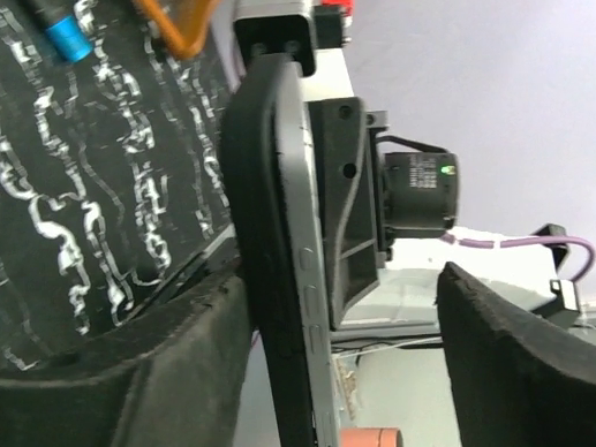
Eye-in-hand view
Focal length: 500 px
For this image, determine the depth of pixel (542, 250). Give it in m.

Pixel (542, 250) sits about 0.459 metres away.

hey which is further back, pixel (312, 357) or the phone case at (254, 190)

It would be pixel (312, 357).

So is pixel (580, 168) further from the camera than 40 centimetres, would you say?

yep

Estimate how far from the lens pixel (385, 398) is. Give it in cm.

The camera is 107.8 centimetres from pixel (385, 398).

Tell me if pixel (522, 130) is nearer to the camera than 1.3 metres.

yep

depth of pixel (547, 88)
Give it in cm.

Maybe 63.6 centimetres.

